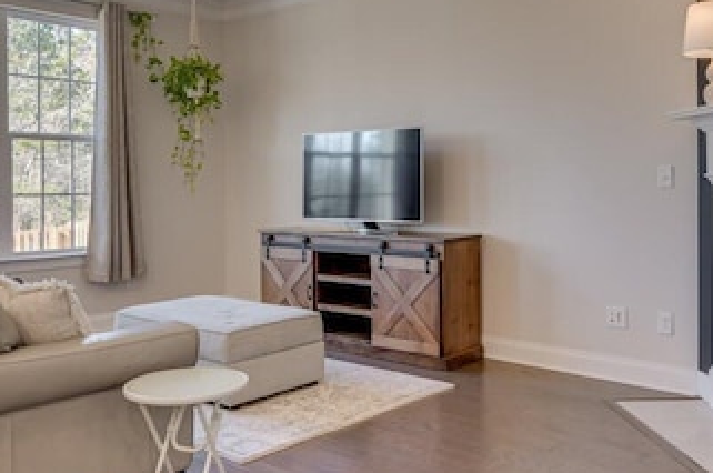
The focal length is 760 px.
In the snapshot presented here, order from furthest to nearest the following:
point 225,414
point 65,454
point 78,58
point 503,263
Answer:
point 78,58, point 503,263, point 225,414, point 65,454

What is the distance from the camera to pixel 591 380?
4.46 m

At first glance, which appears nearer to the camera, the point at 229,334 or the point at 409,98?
the point at 229,334

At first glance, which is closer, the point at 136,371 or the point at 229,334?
the point at 136,371

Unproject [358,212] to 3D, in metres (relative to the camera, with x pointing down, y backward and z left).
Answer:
(-0.18, -5.35, -0.02)

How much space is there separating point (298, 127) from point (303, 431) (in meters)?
3.10

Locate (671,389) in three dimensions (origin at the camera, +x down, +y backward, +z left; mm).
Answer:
(827, -4187, -1723)

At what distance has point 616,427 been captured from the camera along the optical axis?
3.66 m

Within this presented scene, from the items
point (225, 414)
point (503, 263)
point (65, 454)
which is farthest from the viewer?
point (503, 263)

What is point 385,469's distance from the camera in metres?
3.23

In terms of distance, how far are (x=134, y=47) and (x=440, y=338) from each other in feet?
11.1

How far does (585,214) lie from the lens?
4.51m

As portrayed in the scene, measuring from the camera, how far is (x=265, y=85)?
21.0 ft

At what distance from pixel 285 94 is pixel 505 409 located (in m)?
3.36

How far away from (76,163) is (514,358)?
357 centimetres

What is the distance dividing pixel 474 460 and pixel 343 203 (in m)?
2.52

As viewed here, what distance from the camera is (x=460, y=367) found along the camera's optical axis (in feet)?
15.8

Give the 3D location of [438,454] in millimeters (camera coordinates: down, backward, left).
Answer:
(926, -3382, -359)

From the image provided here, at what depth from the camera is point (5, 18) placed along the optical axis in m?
5.42

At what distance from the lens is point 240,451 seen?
340cm

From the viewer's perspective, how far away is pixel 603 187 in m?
4.42

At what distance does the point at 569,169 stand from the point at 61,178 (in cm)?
375

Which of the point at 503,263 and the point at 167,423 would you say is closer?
the point at 167,423
